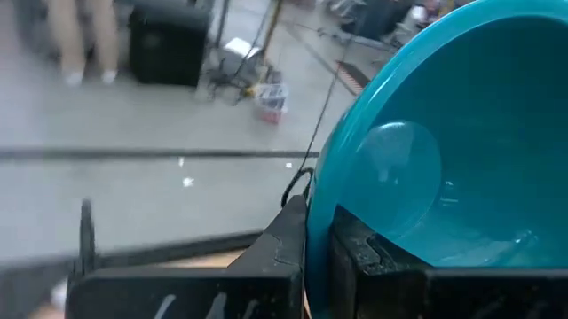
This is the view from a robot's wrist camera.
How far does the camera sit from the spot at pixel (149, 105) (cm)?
Approx. 200.9 cm.
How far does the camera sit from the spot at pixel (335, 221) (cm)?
Approx. 8.2 cm.
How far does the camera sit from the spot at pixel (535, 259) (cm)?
Approx. 13.4 cm.
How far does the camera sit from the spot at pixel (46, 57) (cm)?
Approx. 201.2 cm.
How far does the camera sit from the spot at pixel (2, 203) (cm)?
Approx. 119.3 cm.
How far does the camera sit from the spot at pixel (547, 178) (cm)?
Approx. 13.4 cm.
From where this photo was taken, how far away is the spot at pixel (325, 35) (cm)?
Approx. 464.7 cm.
